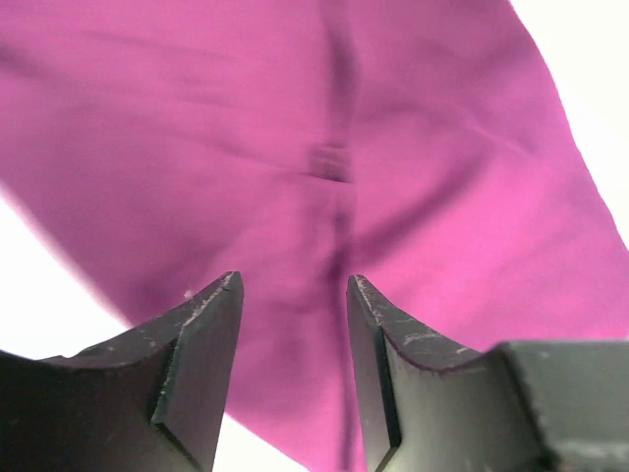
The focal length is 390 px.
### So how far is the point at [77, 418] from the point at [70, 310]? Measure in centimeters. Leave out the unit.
15.4

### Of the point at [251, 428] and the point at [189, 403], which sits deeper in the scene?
point at [251, 428]

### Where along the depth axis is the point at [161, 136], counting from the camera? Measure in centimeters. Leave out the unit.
17.9

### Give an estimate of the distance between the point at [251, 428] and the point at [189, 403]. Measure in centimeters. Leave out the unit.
13.9

